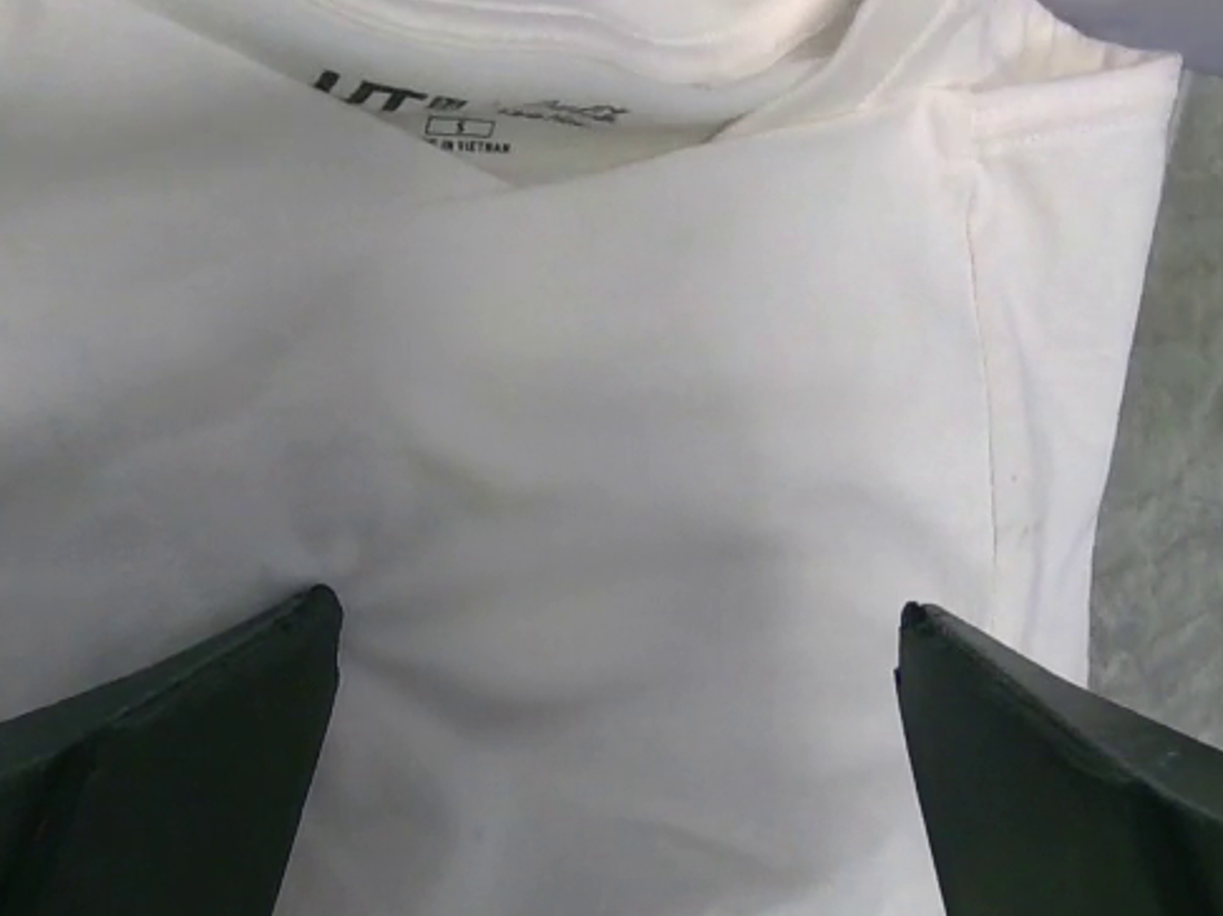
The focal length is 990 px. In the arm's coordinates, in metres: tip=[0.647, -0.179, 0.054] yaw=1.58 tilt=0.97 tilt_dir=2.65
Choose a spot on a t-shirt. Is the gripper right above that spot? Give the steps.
T-shirt: at (630, 305)
Going straight down, the gripper lands at: (525, 592)
Error right in the picture ≈ 0.019 m
Error up in the picture ≈ 0.051 m
Picture right, in the arm's axes = (cos(yaw), sin(yaw)) = (cos(1.58), sin(1.58)) = (-0.009, 1.000)
Picture up, in the arm's axes = (-sin(yaw), cos(yaw)) = (-1.000, -0.009)
Move = error right * picture right + error up * picture up = 0.019 * (-0.009, 1.000) + 0.051 * (-1.000, -0.009) = (-0.051, 0.019) m
Target = tip + move = (0.647, -0.179) + (-0.051, 0.019) = (0.596, -0.160) m
Length of the move = sqrt((-0.051)^2 + 0.019^2) = 0.054 m
Lined up (within 0.02 m)? 0.054 >= 0.02, so no
